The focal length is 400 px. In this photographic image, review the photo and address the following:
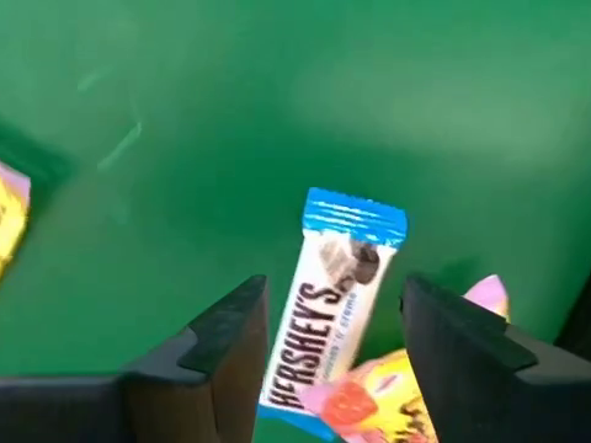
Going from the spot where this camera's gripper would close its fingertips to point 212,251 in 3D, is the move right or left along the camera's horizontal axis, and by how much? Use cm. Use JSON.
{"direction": "left", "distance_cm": 3.8}

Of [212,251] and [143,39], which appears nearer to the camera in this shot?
[143,39]

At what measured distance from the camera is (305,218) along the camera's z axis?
0.404 feet

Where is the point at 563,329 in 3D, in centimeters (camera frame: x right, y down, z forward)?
(10.1, 4.1, 14.8)

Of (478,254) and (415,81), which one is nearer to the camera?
(415,81)

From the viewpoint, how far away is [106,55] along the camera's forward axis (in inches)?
4.27

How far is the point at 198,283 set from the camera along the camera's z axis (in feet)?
0.437

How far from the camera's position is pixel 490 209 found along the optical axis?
13.1 cm

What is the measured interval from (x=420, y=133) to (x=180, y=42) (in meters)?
0.074

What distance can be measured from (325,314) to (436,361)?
54mm

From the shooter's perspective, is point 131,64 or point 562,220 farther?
point 562,220

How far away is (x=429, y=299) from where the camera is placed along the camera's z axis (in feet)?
0.280

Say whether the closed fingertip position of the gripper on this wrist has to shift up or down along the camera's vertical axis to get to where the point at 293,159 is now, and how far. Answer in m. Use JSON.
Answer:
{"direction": "up", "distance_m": 0.037}

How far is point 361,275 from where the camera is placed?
0.128 metres

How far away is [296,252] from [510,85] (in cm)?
8.3

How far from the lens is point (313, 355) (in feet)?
0.450

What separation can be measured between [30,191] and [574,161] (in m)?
0.170

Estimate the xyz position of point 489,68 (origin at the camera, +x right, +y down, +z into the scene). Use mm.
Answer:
(57, -45, 116)

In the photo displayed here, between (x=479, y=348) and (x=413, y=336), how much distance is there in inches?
1.10

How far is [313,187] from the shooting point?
12.4 centimetres

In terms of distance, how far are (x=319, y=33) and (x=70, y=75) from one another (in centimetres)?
6.9

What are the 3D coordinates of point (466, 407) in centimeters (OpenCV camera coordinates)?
(3.1, 3.4, 7.1)

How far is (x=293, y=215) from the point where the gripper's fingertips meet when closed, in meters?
0.030

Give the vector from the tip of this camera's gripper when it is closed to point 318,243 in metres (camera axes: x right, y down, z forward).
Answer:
(-0.005, -0.012, 0.016)

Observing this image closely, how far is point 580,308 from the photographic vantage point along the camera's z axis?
14.3 centimetres
